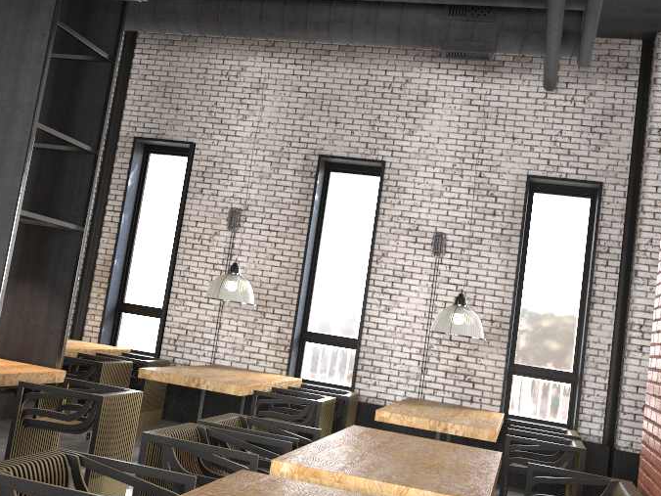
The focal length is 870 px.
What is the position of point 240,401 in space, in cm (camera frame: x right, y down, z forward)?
(-105, 177, 1012)

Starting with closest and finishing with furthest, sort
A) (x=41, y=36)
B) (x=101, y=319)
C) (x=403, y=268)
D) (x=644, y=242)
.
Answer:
(x=41, y=36), (x=644, y=242), (x=403, y=268), (x=101, y=319)

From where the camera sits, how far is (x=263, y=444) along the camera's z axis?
525 cm

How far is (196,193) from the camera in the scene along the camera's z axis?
10.6 metres

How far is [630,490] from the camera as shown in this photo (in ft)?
17.2

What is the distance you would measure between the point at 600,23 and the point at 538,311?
3.21m

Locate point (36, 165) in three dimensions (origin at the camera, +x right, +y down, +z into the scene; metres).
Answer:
(-2.40, -0.67, 6.97)

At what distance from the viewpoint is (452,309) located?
322 inches

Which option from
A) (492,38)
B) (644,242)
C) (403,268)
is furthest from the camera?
(403,268)

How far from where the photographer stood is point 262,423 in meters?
5.85

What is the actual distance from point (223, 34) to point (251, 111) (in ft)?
4.82

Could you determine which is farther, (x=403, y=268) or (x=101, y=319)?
(x=101, y=319)

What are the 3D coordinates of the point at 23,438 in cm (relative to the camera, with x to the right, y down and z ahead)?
(-211, 131, 598)

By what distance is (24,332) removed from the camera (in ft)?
22.4

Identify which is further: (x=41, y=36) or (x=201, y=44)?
(x=201, y=44)

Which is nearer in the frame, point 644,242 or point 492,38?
point 492,38

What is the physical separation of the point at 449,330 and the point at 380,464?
3.68m

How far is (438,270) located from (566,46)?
2868mm

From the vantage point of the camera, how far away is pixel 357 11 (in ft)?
28.2

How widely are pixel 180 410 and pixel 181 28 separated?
14.5ft

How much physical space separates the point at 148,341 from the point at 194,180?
2098 millimetres

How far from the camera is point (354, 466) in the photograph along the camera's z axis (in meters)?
4.31

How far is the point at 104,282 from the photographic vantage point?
35.2ft
